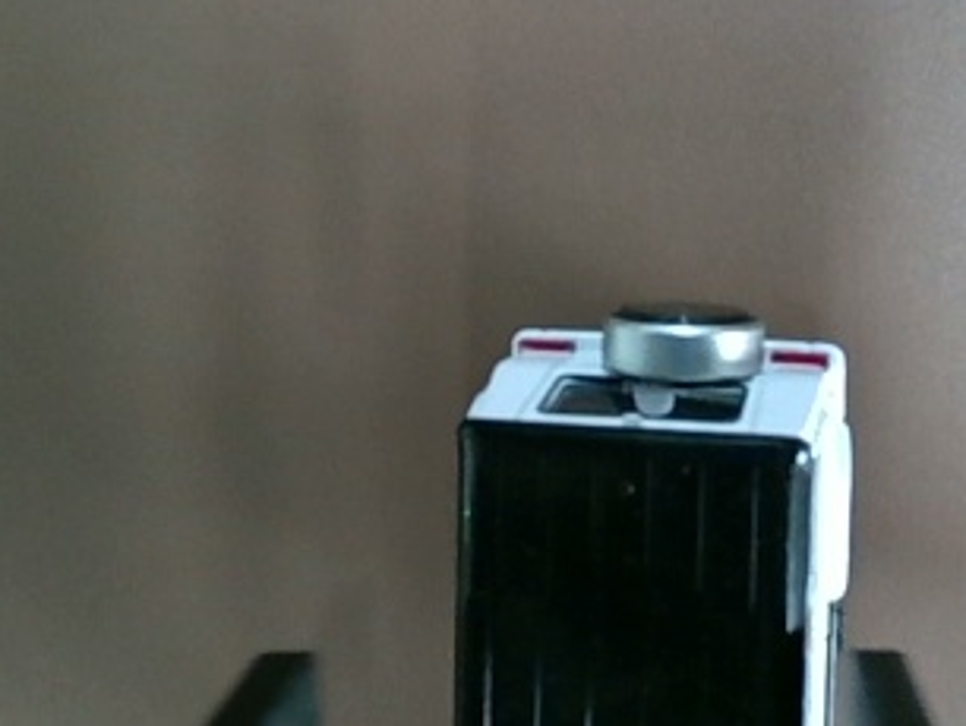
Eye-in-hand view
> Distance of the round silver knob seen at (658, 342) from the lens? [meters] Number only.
0.151
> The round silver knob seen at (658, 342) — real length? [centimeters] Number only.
2.0
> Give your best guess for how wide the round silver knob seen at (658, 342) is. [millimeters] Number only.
10
